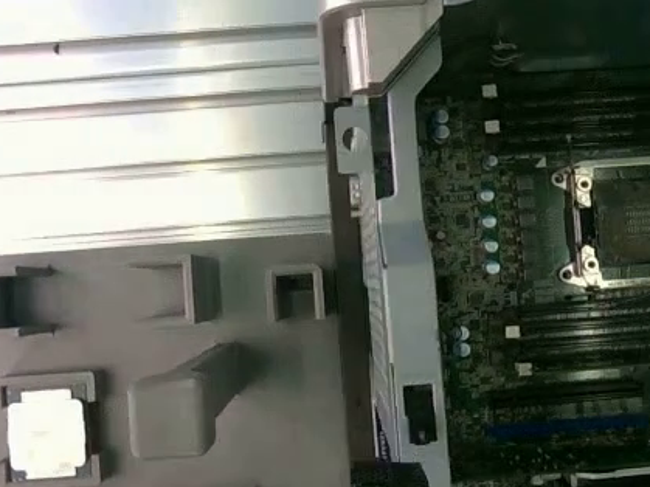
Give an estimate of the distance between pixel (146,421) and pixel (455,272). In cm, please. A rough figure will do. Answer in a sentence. Between pixel (146,421) and pixel (455,272), the distance is 20 centimetres.
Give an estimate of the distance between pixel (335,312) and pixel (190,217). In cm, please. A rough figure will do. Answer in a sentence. Between pixel (335,312) and pixel (190,217), the distance is 10 centimetres.
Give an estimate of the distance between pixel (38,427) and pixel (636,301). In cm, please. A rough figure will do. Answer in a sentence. Between pixel (38,427) and pixel (636,301), the distance is 35 centimetres.
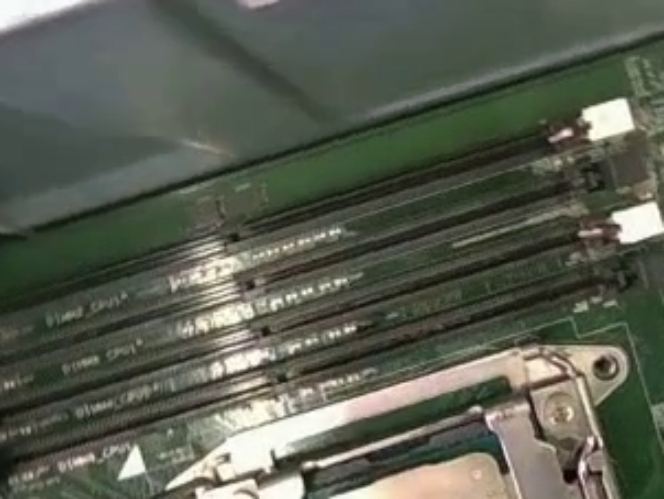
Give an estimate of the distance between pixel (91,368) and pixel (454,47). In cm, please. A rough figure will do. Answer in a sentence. Between pixel (91,368) and pixel (454,47), the distance is 11 centimetres.
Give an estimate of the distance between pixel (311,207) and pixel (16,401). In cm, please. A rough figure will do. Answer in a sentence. Between pixel (311,207) and pixel (16,401), the distance is 8 centimetres.
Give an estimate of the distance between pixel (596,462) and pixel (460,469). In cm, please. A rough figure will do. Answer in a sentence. Between pixel (596,462) and pixel (460,469), the distance is 3 centimetres.
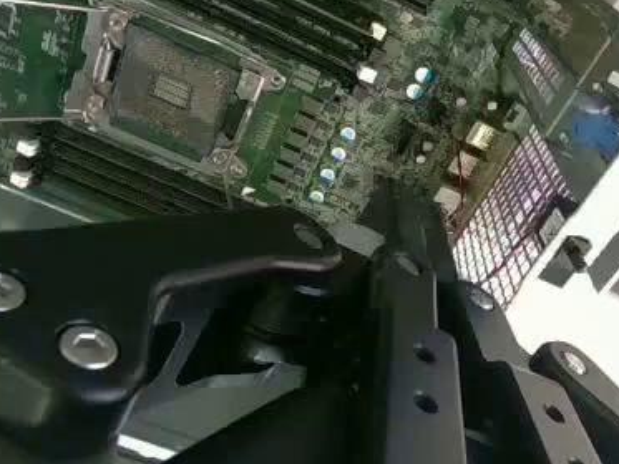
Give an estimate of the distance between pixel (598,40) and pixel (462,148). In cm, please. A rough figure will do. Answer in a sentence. Between pixel (598,40) and pixel (462,148), the distance is 12 centimetres.
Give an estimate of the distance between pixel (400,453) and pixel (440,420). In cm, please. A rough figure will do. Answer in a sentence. Between pixel (400,453) and pixel (440,420), the distance is 1 centimetre.
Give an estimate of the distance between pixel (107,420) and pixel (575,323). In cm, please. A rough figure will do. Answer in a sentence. Between pixel (107,420) and pixel (575,323), the distance is 41 centimetres.
